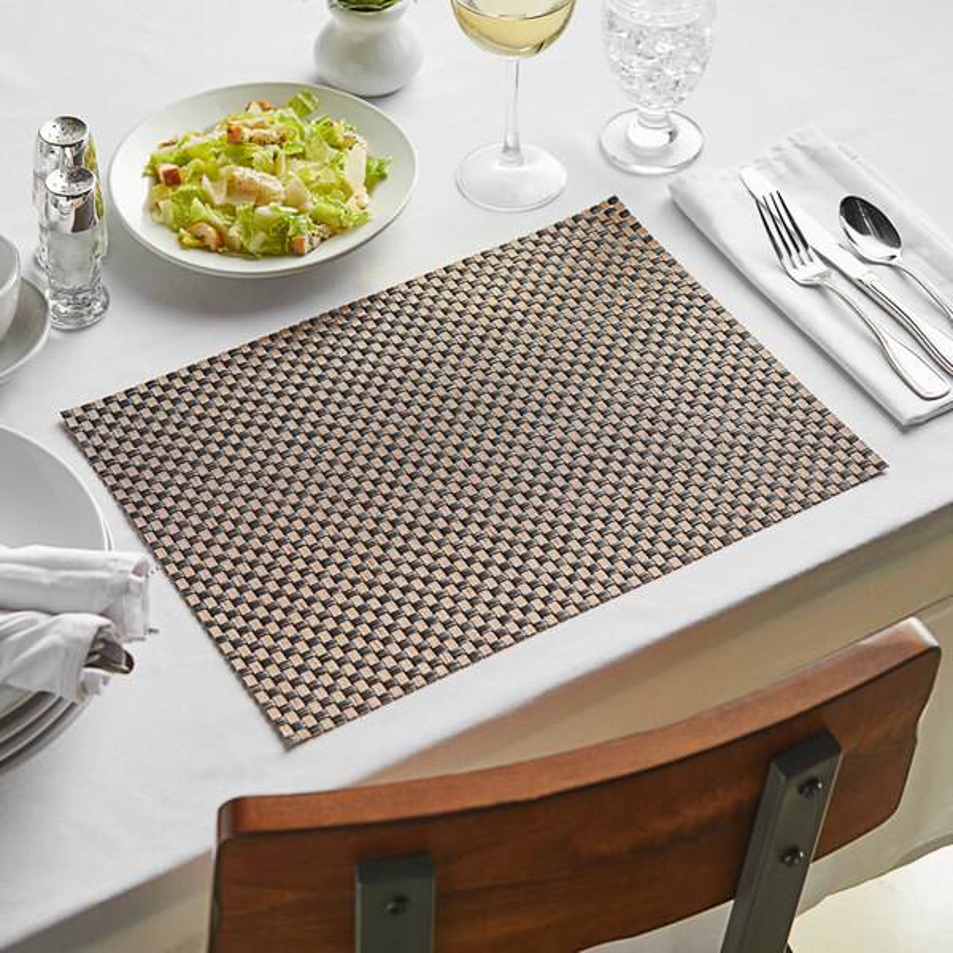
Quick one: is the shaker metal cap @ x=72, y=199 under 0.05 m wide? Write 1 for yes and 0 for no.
1

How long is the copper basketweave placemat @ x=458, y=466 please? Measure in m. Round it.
0.4 m

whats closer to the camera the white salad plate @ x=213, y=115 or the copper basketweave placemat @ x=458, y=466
the copper basketweave placemat

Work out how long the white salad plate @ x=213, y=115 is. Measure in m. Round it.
0.2 m

